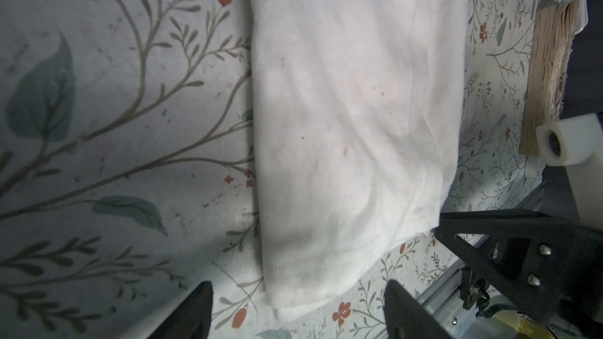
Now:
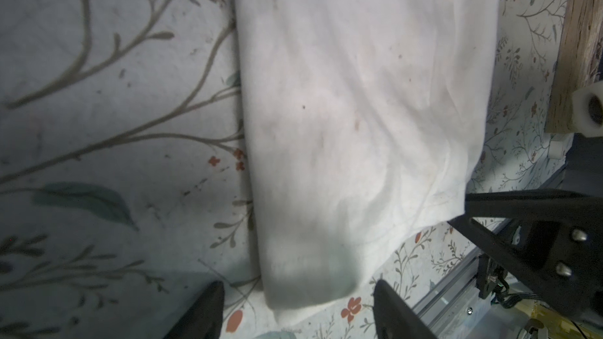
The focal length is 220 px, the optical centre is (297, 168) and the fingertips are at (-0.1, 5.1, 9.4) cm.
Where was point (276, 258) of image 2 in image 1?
[277, 261]
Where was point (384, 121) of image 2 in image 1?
[369, 147]
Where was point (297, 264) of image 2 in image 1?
[294, 267]
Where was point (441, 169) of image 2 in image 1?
[419, 187]
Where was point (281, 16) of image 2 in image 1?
[287, 71]
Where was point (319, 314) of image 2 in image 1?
[313, 316]
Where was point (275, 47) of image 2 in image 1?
[281, 92]
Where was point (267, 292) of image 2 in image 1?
[268, 292]
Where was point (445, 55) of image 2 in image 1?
[421, 92]
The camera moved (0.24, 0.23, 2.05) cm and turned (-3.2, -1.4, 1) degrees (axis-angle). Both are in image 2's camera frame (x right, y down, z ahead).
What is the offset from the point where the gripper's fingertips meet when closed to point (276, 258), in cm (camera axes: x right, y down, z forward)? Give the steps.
Match in image 1: (277, 261)
Lens distortion: small
Without the rotation = (277, 261) rotated by (3.2, 1.4, -1) degrees = (284, 247)
Disparity in y = 247 - 258 = -11 px
Pixels from centre = 247 - 168 = 79 px
Depth = (focal length * move down - pixels from centre * move ahead) / disparity = (220 * 0.23 - 79 * 2.05) / (-11) = (50.6 - 161.95) / (-11) = -111.35 / (-11) = 10.1 cm
Right of the camera ≈ -0.9 cm
Down from the camera ≈ 3.9 cm
From the fingertips = (right, down, depth) - fingertips = (-0.9, 3.9, 10.1) - (-0.1, 5.1, 9.4) = (-0.8, -1.2, 0.7) cm
Between the fingers? maybe
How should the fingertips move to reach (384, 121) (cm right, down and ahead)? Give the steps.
Match in image 1: (369, 147)
Lens distortion: small, but non-square pixels can throw off triangulation
Depth ≈ 11.3 cm
Right of the camera ≈ 4.5 cm
Down from the camera ≈ -2.2 cm
From the fingertips = (right, down, depth) - fingertips = (4.5, -2.2, 11.3) - (-0.1, 5.1, 9.4) = (4.6, -7.3, 1.9) cm
Between the fingers? no
